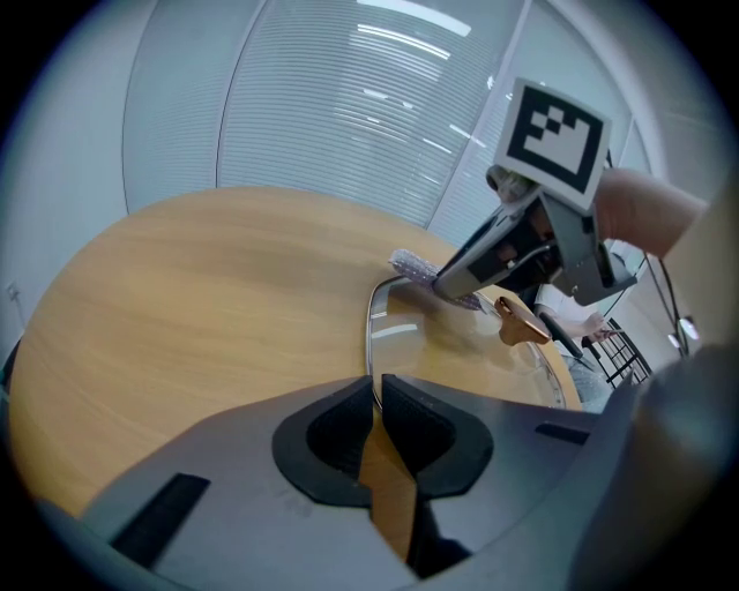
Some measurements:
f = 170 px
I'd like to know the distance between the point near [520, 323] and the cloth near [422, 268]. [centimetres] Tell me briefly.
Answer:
Best guess: 11.4cm.
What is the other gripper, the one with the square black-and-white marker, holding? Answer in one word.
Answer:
Cloth
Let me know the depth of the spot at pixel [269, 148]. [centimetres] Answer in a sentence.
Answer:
The camera is 53.2cm from the spot at pixel [269, 148].
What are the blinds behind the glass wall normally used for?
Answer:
Blocking light and giving privacy
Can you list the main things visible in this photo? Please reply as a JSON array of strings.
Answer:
["round wooden table", "clear lid or dish with a metal rim", "greyish cloth", "handheld gripper with a square black-and-white marker", "black gripper fingers", "glass wall with blinds", "person's arm"]
